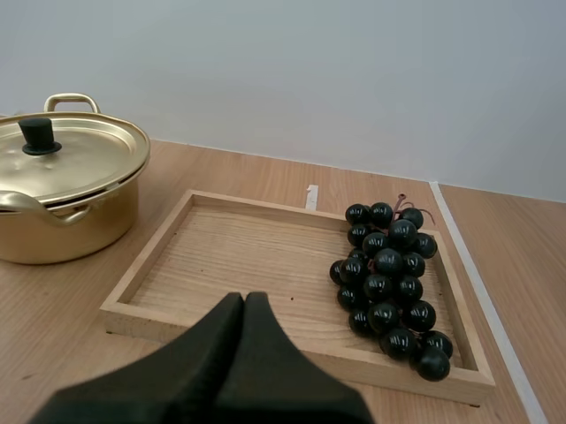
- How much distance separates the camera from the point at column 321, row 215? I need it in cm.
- About 34.1 cm.
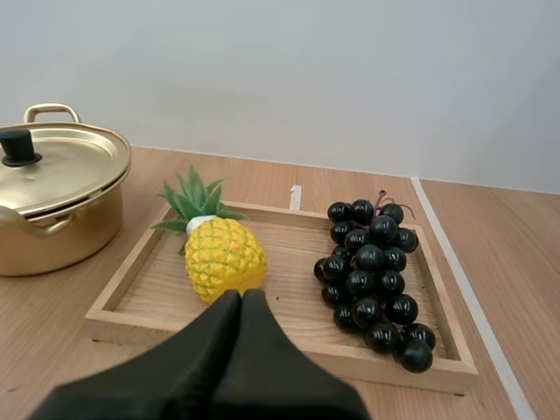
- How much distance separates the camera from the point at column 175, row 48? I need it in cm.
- About 40.9 cm.
